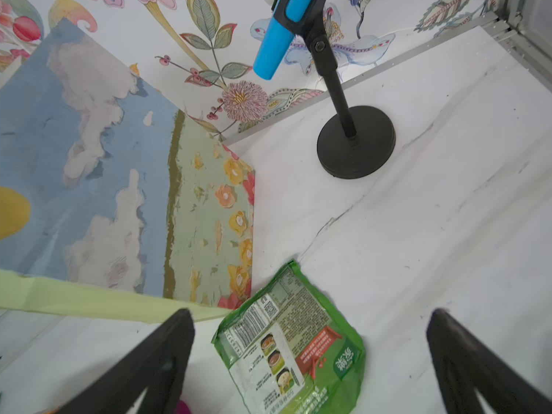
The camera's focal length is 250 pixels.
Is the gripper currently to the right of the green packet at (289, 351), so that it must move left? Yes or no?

Yes

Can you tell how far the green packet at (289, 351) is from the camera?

Roughly 9.8 inches

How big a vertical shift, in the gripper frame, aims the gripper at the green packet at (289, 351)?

Down 6.6 inches

